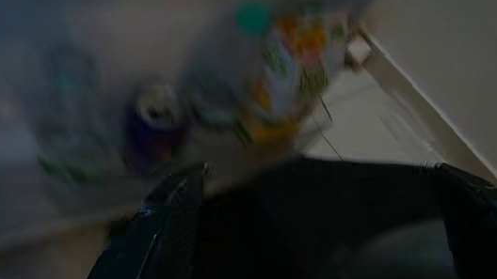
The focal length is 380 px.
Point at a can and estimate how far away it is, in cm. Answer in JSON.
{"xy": [156, 125], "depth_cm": 37.2}
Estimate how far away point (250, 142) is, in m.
0.498
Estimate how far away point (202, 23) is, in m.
0.340
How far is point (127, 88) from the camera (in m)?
0.353
